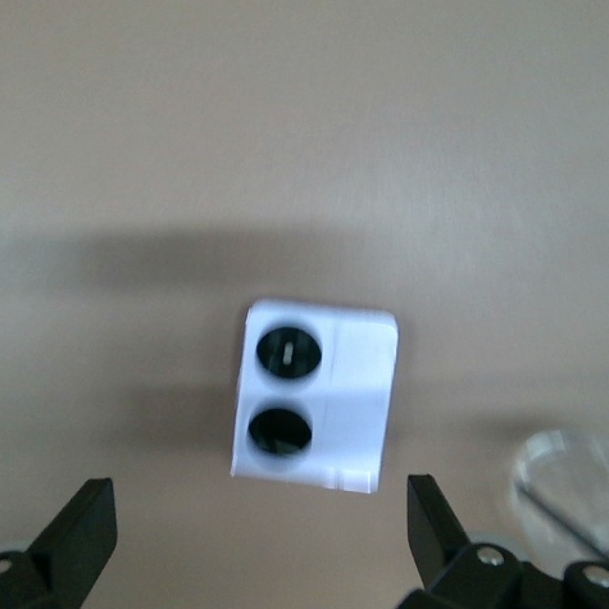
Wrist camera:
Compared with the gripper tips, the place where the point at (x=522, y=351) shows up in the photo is higher.
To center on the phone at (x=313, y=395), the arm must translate right.
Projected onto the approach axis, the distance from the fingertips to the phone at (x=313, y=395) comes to 0.084 m.
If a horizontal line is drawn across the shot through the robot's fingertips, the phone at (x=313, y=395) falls above it.
